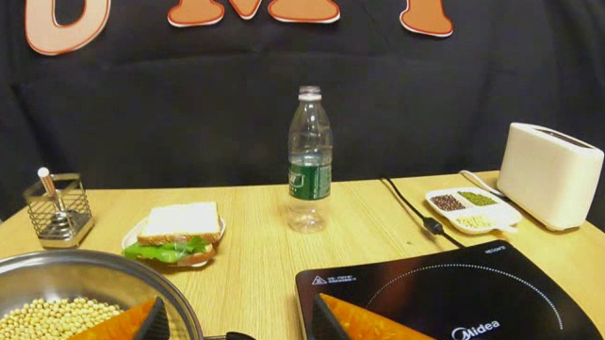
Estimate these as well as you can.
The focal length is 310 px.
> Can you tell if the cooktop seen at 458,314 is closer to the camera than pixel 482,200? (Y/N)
Y.
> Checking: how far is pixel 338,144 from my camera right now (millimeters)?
Around 689 mm.
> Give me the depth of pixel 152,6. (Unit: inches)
Around 19.4 in.
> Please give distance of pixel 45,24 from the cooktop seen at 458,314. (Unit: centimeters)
Around 94.0 cm.
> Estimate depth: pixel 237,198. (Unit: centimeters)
Around 55.7 cm.
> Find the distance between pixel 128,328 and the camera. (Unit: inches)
Around 3.8 in.
